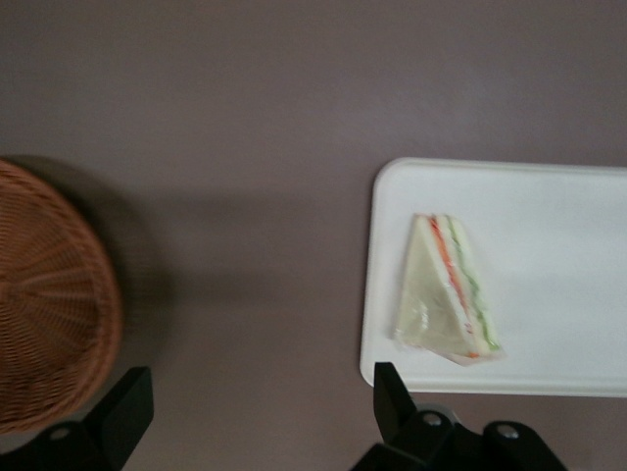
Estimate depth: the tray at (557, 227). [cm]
41.7 cm.
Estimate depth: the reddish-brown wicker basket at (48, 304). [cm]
40.8 cm.
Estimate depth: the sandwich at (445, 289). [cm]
42.8 cm.
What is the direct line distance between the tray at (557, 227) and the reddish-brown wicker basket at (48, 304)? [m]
0.563 m.
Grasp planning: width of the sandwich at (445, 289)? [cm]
9.2 cm.
